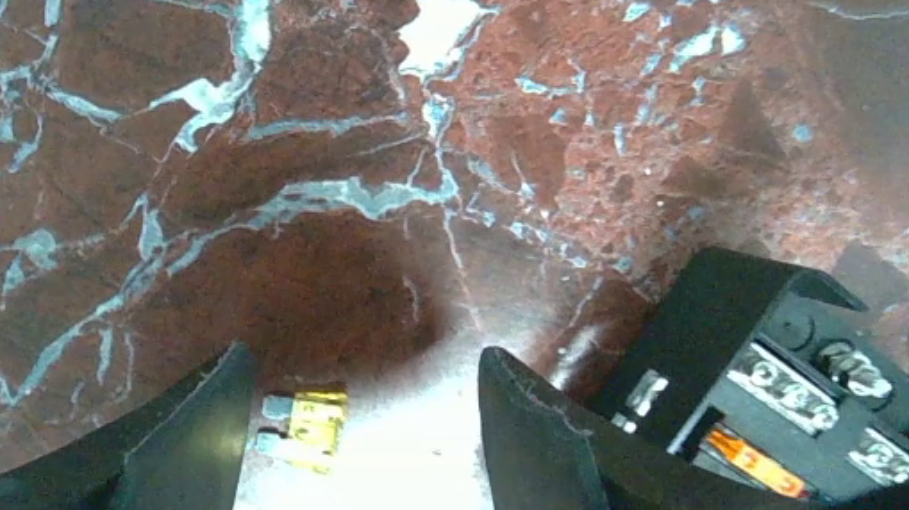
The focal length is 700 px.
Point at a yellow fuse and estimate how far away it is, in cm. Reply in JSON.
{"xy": [318, 416], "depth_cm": 16.1}
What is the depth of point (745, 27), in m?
0.161
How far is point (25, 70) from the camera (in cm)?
13.8
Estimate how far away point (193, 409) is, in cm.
10.8
